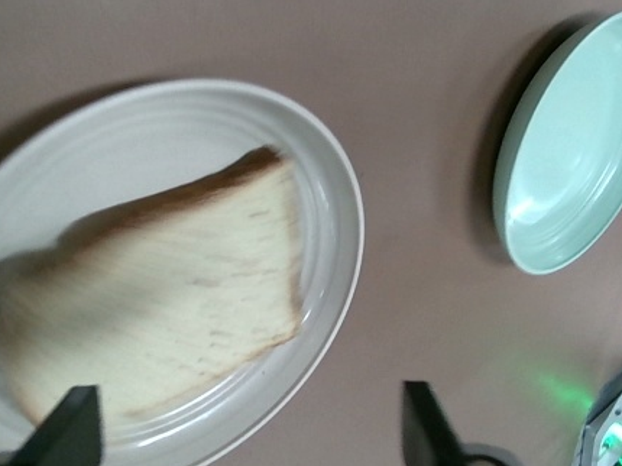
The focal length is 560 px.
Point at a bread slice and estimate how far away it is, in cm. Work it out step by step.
Position in the image: (167, 290)
Edge pixels: (0, 364), (299, 244)
Apparent span = √((299 - 0)² + (364 - 244)²) = 322 px
True span ≈ 13.7 cm
Depth = focal length · true span / apparent span = 560 · 13.7 / 322 = 23.8 cm
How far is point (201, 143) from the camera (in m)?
0.240
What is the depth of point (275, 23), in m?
0.246
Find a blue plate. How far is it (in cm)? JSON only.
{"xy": [585, 125], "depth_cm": 42.8}
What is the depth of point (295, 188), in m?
0.271
